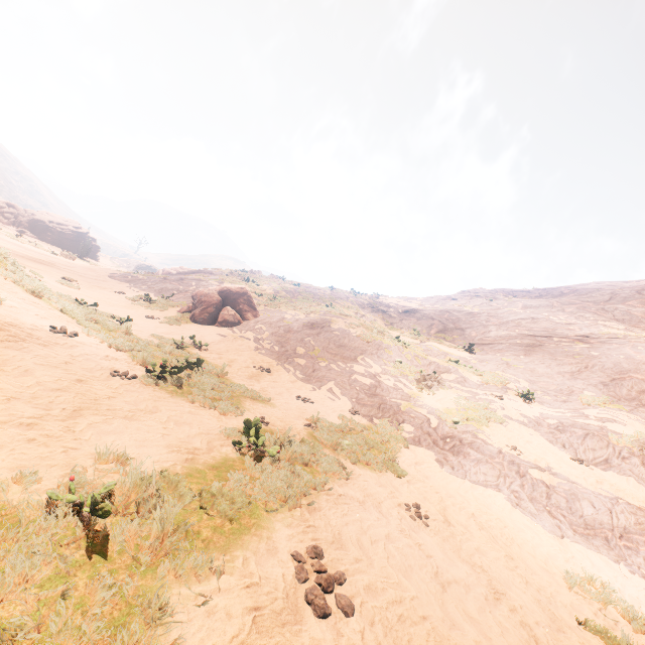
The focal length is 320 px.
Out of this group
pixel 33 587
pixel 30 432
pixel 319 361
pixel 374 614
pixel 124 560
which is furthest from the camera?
pixel 319 361

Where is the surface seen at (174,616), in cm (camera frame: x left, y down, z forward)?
(109, 217, 238)

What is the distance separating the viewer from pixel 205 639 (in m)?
2.33

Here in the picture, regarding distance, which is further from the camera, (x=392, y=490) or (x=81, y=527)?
(x=392, y=490)

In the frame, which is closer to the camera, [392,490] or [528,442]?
[392,490]

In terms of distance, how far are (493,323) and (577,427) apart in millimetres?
16164

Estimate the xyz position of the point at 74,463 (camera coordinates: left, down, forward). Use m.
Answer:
(2.76, 1.56, 3.58)

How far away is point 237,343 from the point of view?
15.4 metres

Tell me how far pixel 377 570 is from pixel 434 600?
72cm

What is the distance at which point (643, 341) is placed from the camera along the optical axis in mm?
17938

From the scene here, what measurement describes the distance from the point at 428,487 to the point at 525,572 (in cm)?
225

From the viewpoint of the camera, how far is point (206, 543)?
3.22 meters

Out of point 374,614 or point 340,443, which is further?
point 340,443

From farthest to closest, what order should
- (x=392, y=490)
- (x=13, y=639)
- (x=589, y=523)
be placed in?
(x=589, y=523) > (x=392, y=490) > (x=13, y=639)

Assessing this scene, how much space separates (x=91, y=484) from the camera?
335cm

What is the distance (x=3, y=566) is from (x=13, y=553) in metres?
0.08

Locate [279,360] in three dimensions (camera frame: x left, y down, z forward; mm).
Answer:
(1928, 1701, 14516)

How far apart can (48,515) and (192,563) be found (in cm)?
126

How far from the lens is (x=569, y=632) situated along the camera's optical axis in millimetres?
4273

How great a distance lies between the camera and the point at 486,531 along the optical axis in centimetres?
634

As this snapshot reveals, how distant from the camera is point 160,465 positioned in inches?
166

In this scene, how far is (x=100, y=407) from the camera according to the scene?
509cm

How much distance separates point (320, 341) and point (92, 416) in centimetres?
1241
